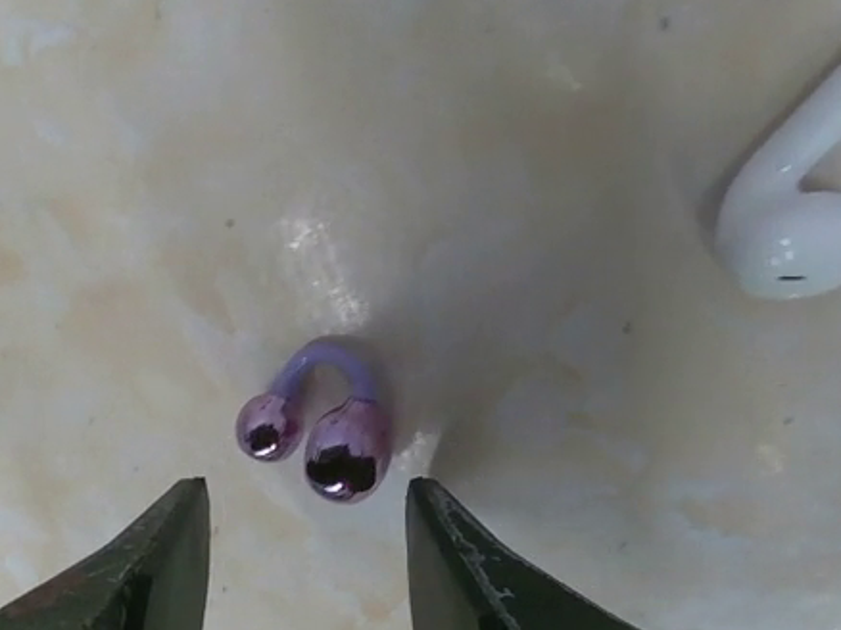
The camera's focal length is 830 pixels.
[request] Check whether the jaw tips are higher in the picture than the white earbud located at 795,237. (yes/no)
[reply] no
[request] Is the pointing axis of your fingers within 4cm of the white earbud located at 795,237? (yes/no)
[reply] no
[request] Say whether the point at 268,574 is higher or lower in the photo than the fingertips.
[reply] lower
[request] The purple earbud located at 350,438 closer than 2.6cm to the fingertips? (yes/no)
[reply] yes
